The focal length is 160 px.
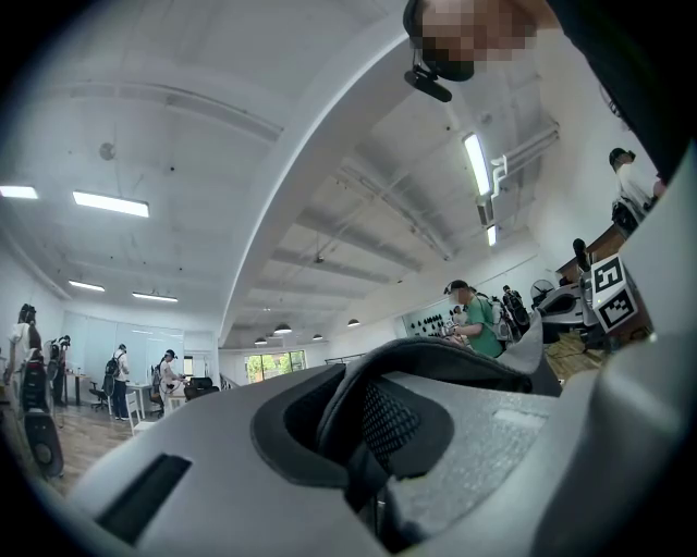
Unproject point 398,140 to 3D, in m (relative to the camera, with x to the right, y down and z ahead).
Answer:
(0.667, -1.832, 1.724)

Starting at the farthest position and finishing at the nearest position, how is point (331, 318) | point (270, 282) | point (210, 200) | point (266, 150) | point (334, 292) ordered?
point (331, 318), point (334, 292), point (270, 282), point (210, 200), point (266, 150)

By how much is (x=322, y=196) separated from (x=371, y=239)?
181.4cm

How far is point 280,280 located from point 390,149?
4.343 m

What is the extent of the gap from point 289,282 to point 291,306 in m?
1.375

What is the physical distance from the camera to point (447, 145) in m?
1.757

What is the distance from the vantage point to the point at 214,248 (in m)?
2.913

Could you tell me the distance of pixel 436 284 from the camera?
5405mm

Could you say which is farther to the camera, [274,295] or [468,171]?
[274,295]

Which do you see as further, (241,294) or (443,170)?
(443,170)

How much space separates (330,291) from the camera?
6.080 metres

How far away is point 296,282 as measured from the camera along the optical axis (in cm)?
516.6

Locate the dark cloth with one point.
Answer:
(436, 366)

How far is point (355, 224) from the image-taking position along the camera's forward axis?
3.327 metres

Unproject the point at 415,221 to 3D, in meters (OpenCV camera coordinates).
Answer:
(1.418, -1.222, 3.164)

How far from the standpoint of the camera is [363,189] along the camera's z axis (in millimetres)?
2265

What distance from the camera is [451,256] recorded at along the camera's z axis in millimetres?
4926

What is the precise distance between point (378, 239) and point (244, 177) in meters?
3.106
